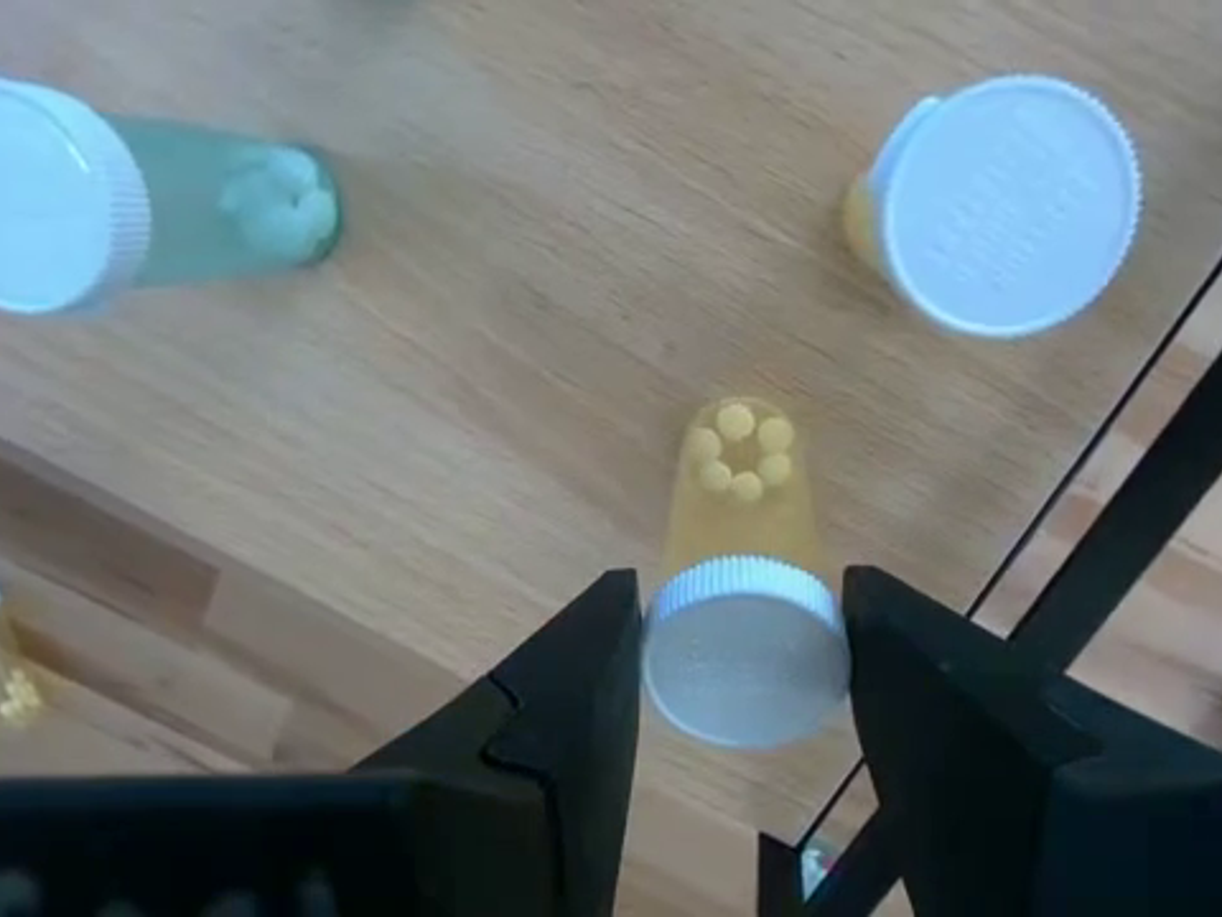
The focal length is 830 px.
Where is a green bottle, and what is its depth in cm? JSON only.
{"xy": [11, 159], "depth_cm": 9.0}
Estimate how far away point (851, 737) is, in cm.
17.3
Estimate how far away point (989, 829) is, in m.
0.067
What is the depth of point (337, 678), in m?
0.353
